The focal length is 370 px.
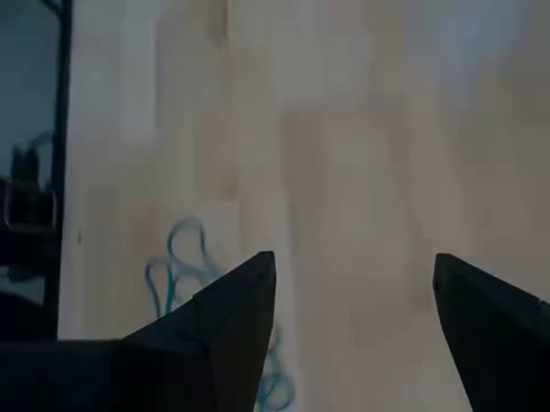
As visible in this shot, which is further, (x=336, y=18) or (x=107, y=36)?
(x=107, y=36)

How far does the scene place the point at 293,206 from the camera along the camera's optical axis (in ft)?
0.977

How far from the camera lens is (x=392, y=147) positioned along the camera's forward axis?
27.4cm

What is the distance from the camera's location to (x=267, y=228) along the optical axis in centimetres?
30.3

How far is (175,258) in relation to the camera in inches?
13.16

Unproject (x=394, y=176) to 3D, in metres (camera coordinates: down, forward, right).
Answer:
(-0.022, 0.269, 0.089)

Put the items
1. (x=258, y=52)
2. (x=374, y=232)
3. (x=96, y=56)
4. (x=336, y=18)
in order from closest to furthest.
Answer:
(x=374, y=232)
(x=336, y=18)
(x=258, y=52)
(x=96, y=56)

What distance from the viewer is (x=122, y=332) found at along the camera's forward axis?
1.123 feet

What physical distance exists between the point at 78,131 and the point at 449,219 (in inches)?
14.97

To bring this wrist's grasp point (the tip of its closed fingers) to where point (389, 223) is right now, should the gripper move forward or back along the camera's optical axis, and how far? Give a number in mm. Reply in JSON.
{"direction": "forward", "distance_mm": 157}

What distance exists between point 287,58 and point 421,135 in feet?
0.454

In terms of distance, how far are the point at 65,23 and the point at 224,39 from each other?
0.229 m

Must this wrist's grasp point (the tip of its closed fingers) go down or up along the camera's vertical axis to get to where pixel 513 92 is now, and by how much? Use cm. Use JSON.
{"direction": "up", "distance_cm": 10.0}

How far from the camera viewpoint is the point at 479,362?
0.074m

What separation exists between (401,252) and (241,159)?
0.156 meters

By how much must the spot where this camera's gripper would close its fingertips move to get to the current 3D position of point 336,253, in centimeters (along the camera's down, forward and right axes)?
(1.6, 16.9, 2.4)

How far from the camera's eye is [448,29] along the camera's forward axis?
0.273m

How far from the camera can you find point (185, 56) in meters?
0.377

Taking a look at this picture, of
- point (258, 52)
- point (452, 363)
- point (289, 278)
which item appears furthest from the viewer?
point (258, 52)

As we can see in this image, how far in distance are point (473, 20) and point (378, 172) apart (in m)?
0.137

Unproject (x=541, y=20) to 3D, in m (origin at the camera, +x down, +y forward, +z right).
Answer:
(-0.134, 0.246, 0.191)

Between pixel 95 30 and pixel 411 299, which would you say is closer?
pixel 411 299

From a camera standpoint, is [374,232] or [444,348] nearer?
[444,348]

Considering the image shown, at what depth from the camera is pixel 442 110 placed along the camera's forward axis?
0.862 feet

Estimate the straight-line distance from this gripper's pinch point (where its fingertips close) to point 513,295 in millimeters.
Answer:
45

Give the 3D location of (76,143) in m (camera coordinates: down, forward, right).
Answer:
(-0.066, 0.415, -0.208)

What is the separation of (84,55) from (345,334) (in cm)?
41.0
